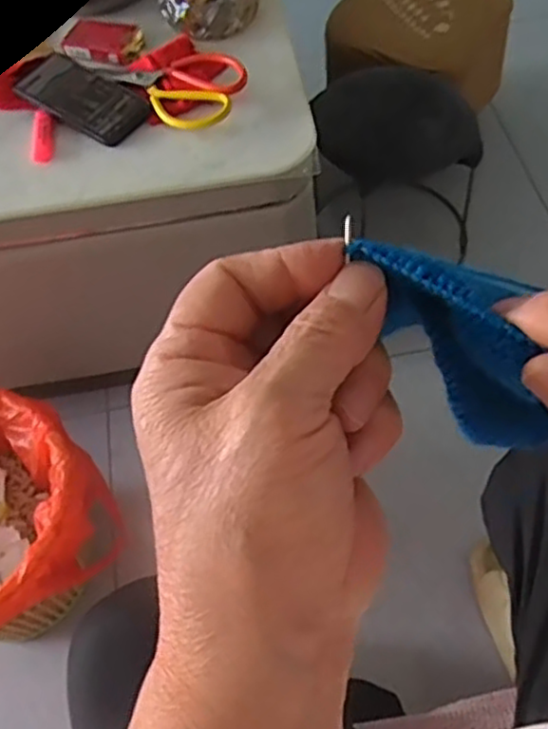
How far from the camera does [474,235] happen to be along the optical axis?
1.211m

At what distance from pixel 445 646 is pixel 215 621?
0.849m

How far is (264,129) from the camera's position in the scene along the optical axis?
799 millimetres

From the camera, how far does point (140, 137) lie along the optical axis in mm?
810

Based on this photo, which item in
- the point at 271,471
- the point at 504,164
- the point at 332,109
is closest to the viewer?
the point at 271,471

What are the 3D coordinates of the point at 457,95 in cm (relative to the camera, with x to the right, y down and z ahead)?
(27.1, -39.8, 106.4)

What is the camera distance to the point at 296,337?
0.191 meters

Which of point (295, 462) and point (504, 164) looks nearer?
point (295, 462)

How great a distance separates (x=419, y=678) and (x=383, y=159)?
0.750 metres

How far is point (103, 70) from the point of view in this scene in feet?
2.775

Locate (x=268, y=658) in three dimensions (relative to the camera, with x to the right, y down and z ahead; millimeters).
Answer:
(-1, 71, 177)

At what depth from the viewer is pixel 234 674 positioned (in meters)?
0.176

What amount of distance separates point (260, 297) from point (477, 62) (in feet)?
3.861

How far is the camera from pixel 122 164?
798 millimetres

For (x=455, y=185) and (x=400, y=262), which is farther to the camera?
(x=455, y=185)

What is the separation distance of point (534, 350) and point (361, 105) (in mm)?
971

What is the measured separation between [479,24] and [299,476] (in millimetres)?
1223

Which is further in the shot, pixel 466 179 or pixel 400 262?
pixel 466 179

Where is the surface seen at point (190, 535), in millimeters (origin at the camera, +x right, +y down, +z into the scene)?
(-21, 42, 179)

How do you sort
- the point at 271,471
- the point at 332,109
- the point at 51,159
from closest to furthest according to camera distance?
1. the point at 271,471
2. the point at 51,159
3. the point at 332,109

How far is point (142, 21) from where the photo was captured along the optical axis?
2.985 ft

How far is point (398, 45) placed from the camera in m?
1.221

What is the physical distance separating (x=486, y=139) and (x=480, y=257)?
0.197 metres
